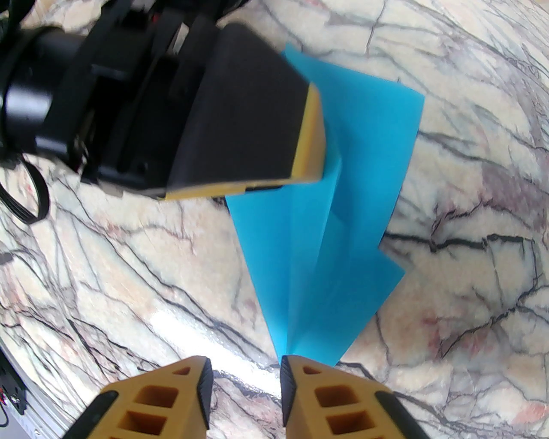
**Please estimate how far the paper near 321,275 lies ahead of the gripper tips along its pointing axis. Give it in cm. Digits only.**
5.7

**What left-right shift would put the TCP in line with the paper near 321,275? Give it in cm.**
3.5 right

